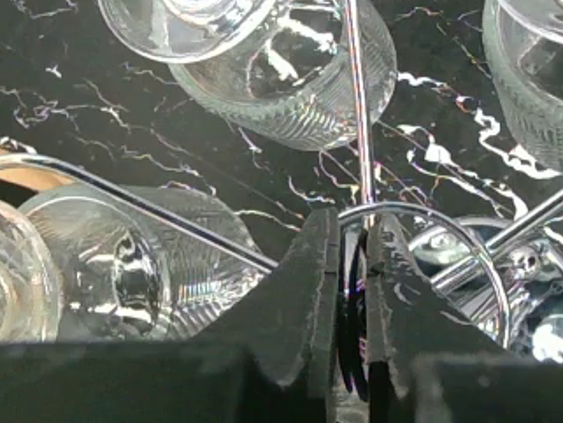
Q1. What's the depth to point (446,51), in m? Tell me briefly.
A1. The z-distance from the camera to point (446,51) is 0.502 meters.

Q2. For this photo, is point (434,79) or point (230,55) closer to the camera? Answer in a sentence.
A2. Comparing point (434,79) and point (230,55), the smaller distance from the camera belongs to point (230,55).

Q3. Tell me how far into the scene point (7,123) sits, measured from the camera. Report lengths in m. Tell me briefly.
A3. The camera's distance to point (7,123) comes out to 0.591 meters.

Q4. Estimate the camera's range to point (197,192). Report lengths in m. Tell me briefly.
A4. Point (197,192) has a depth from the camera of 0.537 meters.

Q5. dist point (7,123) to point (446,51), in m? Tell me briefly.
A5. distance from point (7,123) to point (446,51) is roughly 0.365 meters

